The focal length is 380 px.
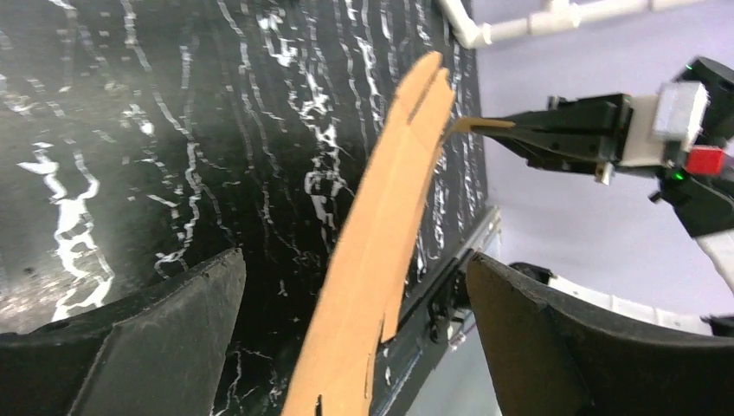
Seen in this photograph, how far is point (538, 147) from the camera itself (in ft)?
1.25

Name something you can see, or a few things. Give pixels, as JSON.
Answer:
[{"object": "box", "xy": [381, 243]}]

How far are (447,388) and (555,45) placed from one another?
2.107 feet

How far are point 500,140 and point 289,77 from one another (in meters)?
0.23

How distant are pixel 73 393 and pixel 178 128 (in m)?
0.21

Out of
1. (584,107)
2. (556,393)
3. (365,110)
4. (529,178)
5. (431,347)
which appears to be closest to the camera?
(556,393)

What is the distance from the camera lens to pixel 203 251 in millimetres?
256

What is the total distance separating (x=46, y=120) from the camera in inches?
7.21

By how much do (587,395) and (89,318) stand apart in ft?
0.33

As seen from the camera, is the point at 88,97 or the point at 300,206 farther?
the point at 300,206

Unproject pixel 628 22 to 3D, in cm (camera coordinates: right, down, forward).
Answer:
(44.3, -31.2, 60.8)

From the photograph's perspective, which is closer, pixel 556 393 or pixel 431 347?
pixel 556 393

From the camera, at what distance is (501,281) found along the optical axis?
112 millimetres

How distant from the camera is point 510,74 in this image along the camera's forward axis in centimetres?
73.2

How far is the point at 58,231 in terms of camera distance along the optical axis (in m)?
0.19

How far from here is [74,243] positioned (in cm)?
19.5

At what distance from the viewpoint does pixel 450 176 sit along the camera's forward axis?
0.63 metres

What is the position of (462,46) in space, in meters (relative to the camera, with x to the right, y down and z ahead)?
(0.181, -0.291, 0.656)
